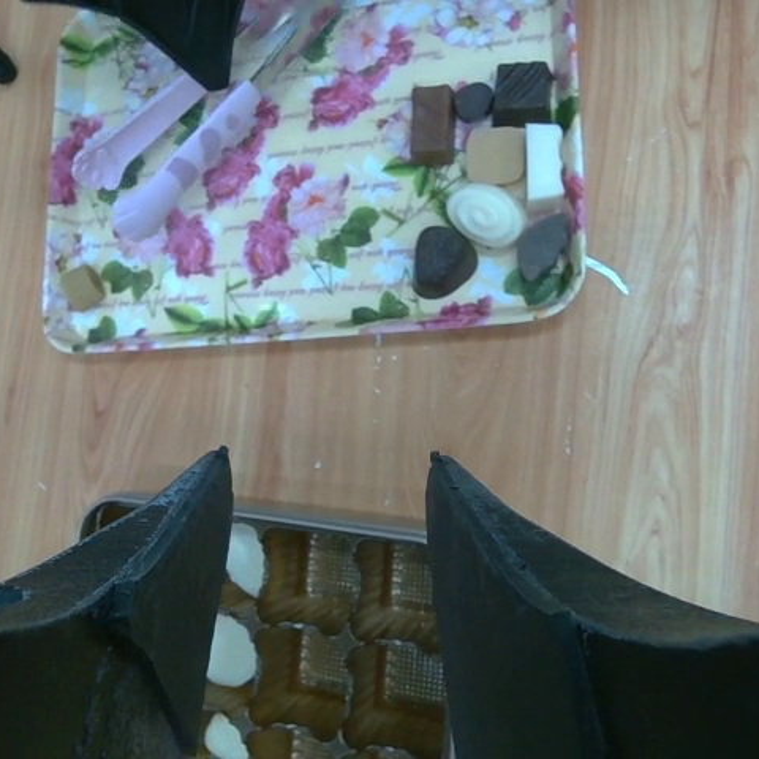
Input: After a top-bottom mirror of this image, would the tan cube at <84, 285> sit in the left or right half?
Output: left
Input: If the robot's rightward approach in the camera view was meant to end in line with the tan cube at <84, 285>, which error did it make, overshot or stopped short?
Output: overshot
